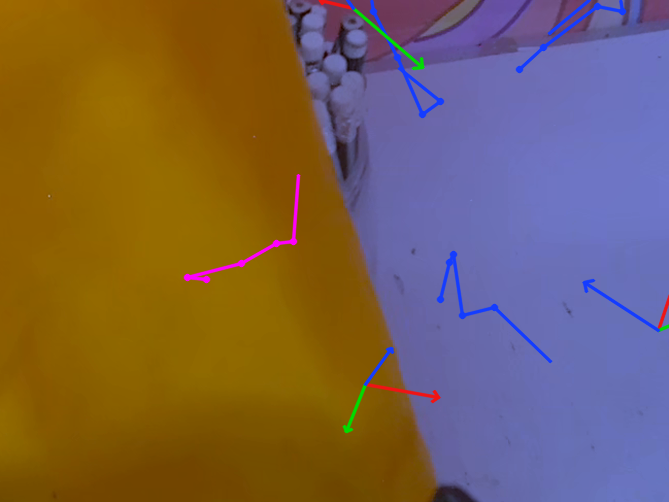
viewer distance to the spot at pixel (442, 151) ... 17.8 inches
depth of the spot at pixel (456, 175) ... 17.4 inches
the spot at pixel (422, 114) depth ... 18.5 inches
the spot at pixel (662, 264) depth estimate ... 15.9 inches
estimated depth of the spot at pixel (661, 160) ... 17.3 inches
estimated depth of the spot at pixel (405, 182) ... 17.3 inches
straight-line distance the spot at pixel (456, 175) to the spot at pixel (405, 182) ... 1.1 inches
